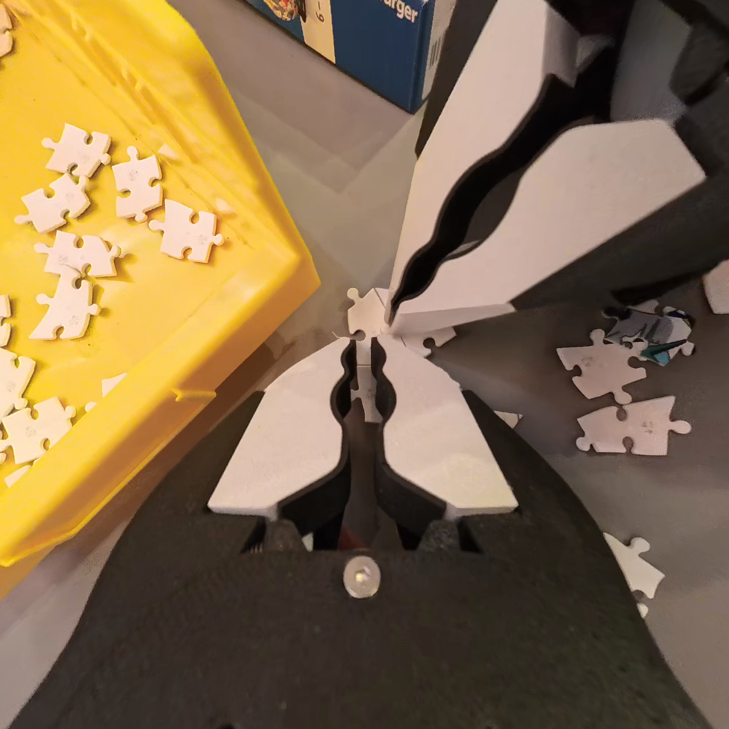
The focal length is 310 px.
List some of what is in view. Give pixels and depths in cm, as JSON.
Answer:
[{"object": "blue box", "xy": [378, 51], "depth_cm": 14.2}, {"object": "yellow tray", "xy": [236, 355], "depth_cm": 11.5}]

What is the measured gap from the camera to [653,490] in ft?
0.430

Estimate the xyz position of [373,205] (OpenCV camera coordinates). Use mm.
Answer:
(5, -81, 156)

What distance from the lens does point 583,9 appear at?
0.215 ft

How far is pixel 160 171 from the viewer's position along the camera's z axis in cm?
16.0

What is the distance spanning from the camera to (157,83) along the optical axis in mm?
75

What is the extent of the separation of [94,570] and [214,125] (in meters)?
0.193

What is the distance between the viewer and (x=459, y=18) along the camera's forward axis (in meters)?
0.078

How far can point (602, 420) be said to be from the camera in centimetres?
13.4

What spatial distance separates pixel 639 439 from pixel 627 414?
0.44 inches

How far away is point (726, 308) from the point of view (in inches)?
5.32

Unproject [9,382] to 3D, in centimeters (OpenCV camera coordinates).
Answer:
(-17.6, 0.9, 15.2)

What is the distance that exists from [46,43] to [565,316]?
12.27 inches

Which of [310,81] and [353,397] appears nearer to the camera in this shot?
[353,397]

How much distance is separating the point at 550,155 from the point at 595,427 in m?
0.116

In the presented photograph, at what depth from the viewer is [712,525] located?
0.128 meters

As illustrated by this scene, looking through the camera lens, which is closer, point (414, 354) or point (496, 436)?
point (496, 436)
